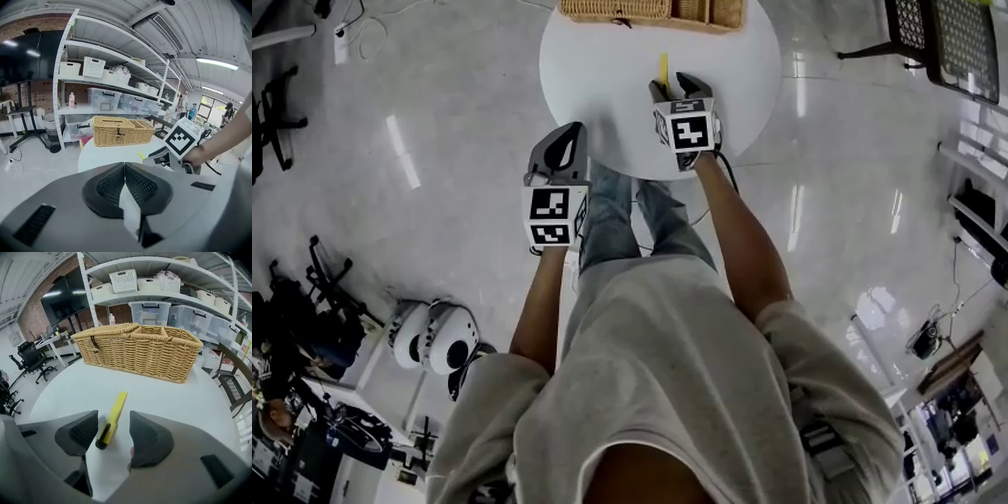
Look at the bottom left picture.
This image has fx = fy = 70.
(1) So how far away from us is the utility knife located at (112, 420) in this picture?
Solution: 102 mm
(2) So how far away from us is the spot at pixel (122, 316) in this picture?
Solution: 1164 mm
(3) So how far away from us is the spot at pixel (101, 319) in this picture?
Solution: 1238 mm
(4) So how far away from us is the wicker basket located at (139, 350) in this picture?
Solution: 138 mm
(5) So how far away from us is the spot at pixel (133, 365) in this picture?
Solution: 170 mm
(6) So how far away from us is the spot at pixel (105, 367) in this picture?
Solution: 203 mm
